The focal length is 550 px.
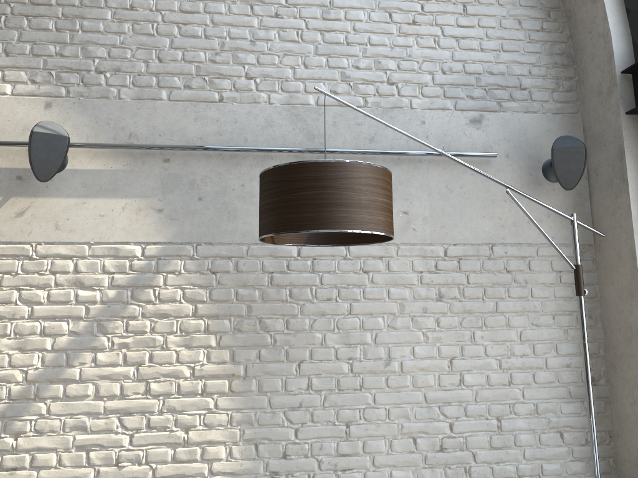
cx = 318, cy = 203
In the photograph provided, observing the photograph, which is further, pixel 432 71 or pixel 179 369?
pixel 432 71

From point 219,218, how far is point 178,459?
1221mm

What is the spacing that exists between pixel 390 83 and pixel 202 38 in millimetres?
1108

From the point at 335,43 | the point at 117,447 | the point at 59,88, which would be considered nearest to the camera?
the point at 117,447

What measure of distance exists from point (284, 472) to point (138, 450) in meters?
0.73

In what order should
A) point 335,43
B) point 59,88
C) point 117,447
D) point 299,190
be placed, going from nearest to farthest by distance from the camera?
point 299,190
point 117,447
point 59,88
point 335,43

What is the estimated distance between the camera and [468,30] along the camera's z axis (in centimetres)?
333

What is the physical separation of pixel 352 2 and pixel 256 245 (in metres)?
1.55

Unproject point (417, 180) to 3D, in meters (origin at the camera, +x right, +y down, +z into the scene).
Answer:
(0.56, -0.13, 3.13)

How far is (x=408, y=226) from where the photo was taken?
121 inches

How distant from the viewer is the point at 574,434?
2.99 meters

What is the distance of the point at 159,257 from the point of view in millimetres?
2891

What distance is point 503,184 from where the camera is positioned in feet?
8.75

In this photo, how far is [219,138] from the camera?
3.03 m

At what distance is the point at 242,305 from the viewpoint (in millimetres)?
2892

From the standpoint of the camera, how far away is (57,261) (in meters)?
2.82

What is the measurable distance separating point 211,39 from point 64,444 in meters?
2.24

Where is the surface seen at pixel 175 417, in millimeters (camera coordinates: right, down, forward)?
(-720, 1077, 2762)

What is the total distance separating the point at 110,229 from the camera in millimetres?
2878

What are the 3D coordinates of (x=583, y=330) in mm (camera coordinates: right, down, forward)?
(1296, 626, 2702)

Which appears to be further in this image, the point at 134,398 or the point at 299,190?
the point at 134,398

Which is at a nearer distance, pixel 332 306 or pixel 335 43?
pixel 332 306

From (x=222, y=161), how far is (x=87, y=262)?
2.86 feet
